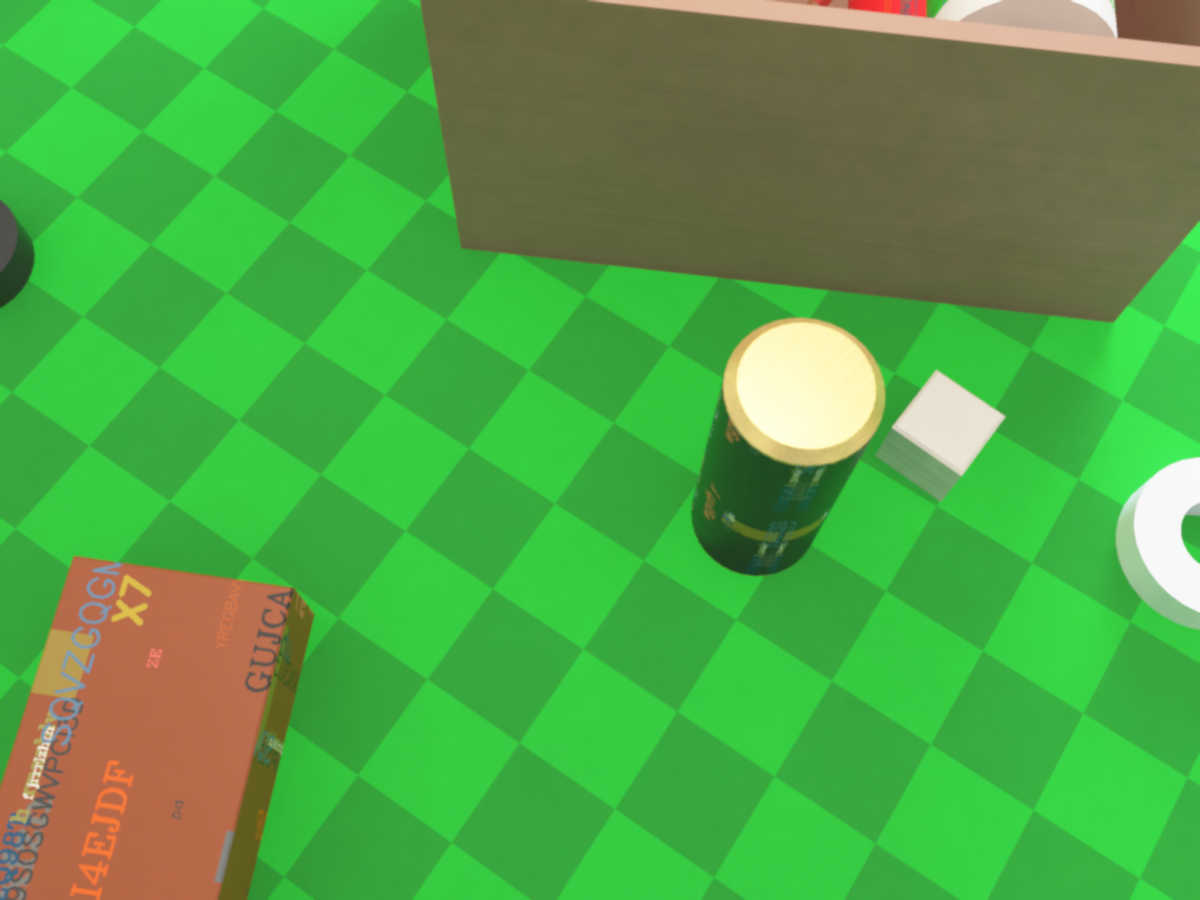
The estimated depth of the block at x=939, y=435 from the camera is 20.0 inches.
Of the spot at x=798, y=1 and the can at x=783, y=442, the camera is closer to the can at x=783, y=442.
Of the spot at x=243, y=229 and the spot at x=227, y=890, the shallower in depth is the spot at x=227, y=890.
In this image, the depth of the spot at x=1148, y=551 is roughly 19.9 inches.
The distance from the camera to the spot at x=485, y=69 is 17.9 inches.
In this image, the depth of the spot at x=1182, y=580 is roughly 19.7 inches.
